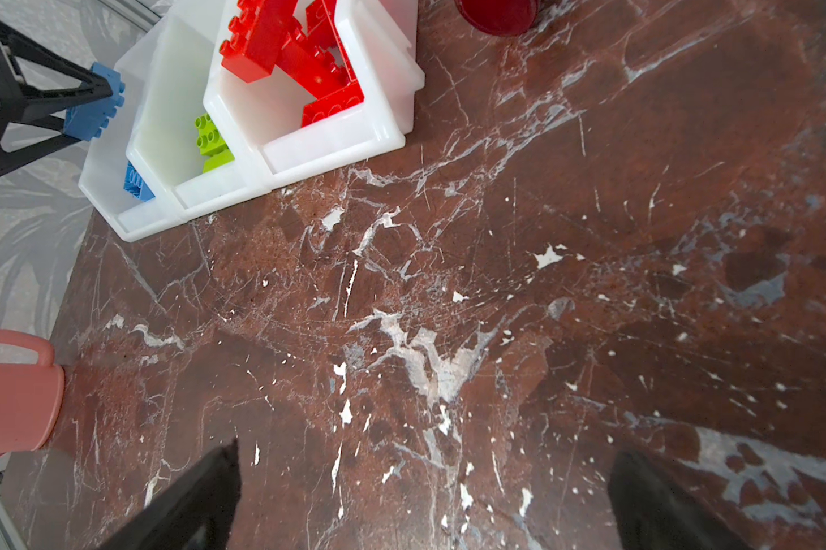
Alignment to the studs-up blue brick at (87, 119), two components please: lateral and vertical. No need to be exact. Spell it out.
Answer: Left: eleven inches, up: one inch.
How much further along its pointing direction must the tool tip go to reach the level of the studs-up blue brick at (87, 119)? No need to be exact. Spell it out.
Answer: Twelve inches.
